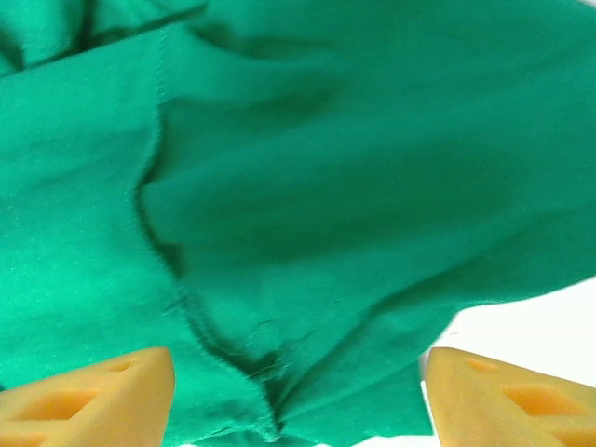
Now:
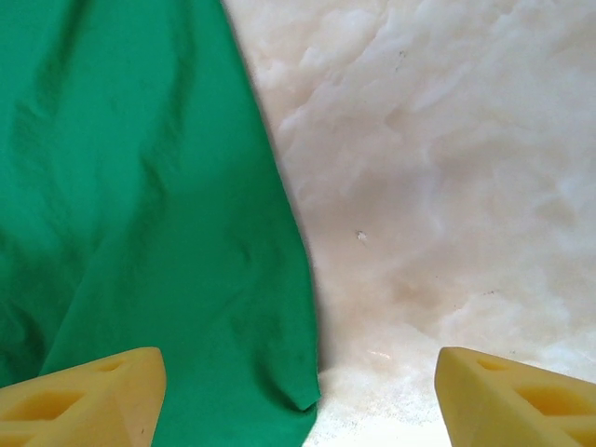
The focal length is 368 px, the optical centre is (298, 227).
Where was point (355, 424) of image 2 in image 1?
out of view
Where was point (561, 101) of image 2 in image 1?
out of view
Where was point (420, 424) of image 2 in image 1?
out of view
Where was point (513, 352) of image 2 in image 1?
out of view
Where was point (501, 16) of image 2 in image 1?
out of view
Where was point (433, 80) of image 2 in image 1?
out of view
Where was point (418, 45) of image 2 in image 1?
out of view
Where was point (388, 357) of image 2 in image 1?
out of view
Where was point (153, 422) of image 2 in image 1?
on the gripper
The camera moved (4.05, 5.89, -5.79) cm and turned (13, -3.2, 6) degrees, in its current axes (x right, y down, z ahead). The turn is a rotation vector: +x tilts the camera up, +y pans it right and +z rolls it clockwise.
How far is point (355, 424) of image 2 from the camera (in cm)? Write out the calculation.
Same point in image 1: out of view, so can't triangulate
Depth by eye ≈ 17.2 cm
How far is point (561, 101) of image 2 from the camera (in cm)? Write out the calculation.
Same point in image 1: out of view, so can't triangulate
Depth by eye ≈ 15.1 cm
